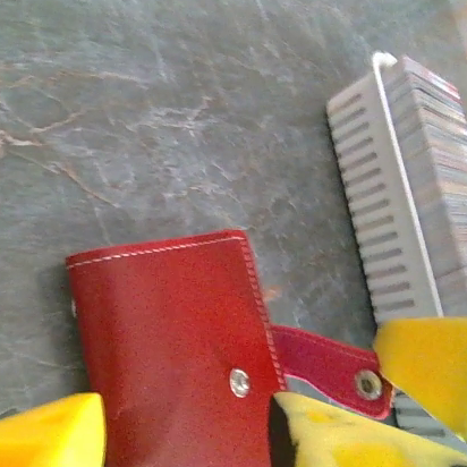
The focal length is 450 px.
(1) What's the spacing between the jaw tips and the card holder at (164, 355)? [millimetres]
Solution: 43
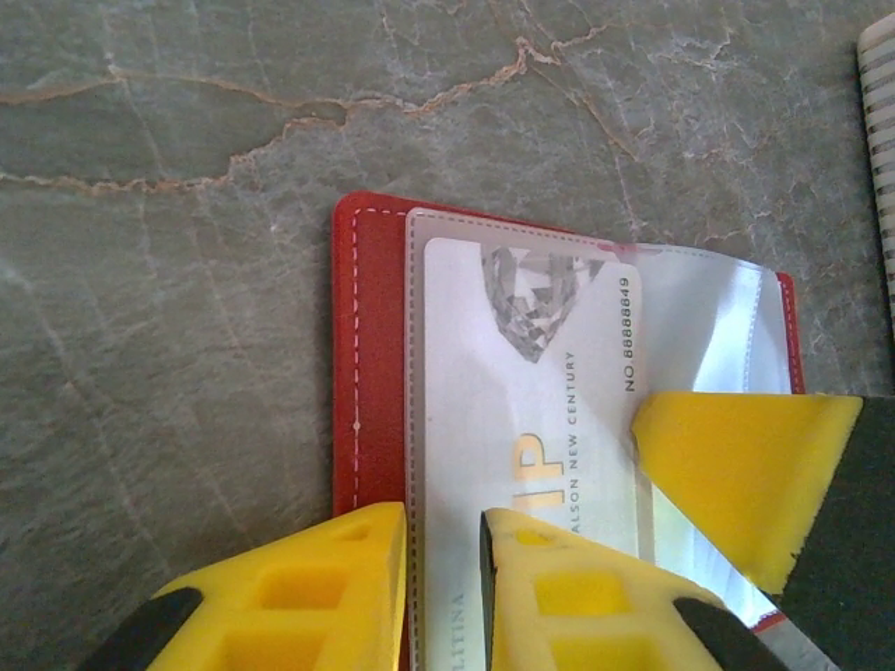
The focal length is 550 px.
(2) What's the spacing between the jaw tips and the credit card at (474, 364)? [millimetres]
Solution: 31
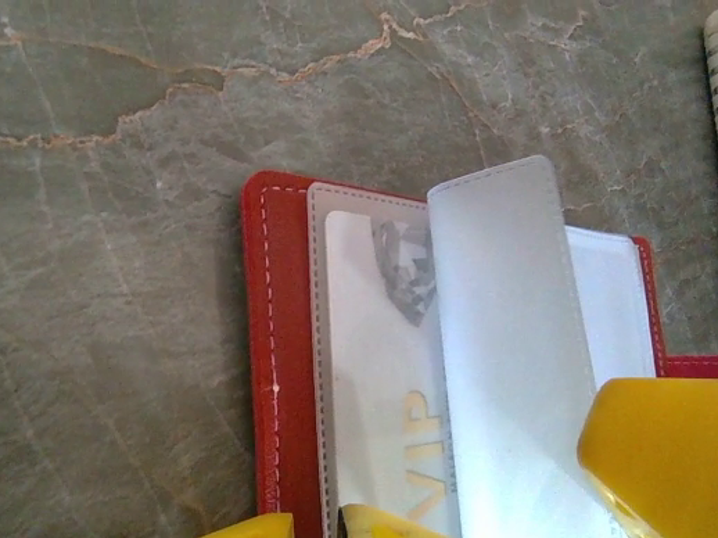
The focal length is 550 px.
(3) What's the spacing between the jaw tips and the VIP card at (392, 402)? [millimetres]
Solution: 31
